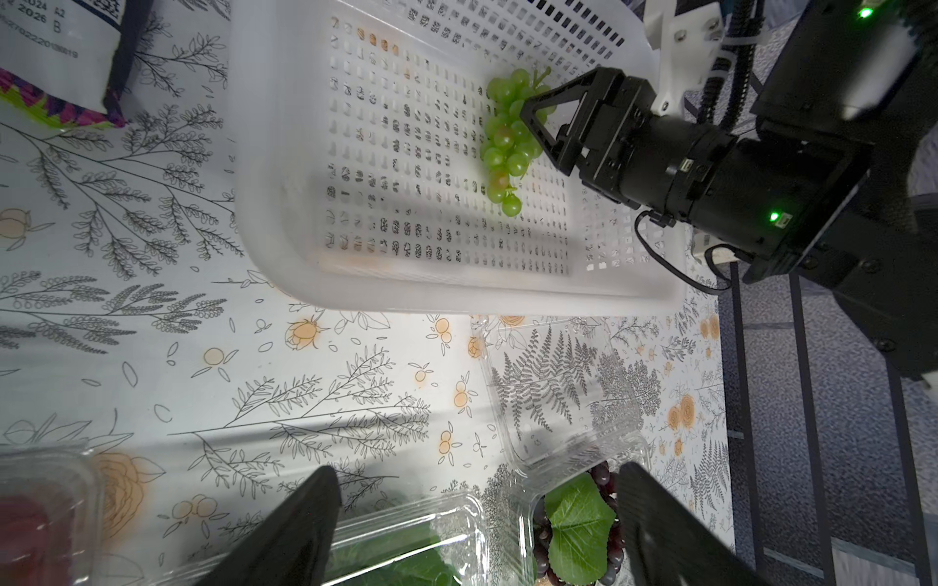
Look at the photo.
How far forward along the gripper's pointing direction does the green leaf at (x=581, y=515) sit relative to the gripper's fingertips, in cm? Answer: Roughly 10.1 centimeters.
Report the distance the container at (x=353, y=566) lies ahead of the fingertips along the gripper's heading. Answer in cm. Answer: Roughly 3.6 centimeters.
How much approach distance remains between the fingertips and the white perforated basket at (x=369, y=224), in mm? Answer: Roughly 182 millimeters.
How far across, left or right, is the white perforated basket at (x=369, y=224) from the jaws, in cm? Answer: 7.9 centimeters to the left.
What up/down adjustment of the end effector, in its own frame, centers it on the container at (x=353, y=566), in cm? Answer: 12.1 centimeters down.
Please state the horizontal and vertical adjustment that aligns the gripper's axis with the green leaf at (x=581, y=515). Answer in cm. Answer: 8.9 centimeters to the right; 18.9 centimeters down.
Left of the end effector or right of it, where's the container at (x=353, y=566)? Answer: Left.
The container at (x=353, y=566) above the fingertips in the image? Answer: No.
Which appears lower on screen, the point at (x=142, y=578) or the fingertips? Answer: The point at (x=142, y=578).
